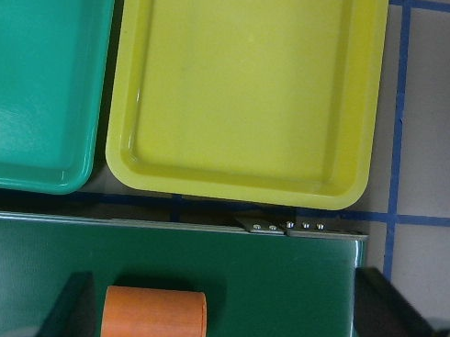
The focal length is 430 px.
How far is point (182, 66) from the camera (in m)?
0.438
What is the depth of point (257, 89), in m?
0.447
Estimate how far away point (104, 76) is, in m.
0.408
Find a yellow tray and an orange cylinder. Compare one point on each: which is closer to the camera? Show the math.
Yellow tray: pixel (249, 67), depth ~ 44.6 cm
Orange cylinder: pixel (141, 317), depth ~ 34.7 cm
Compare the depths: 34.7 < 44.6
Answer: orange cylinder
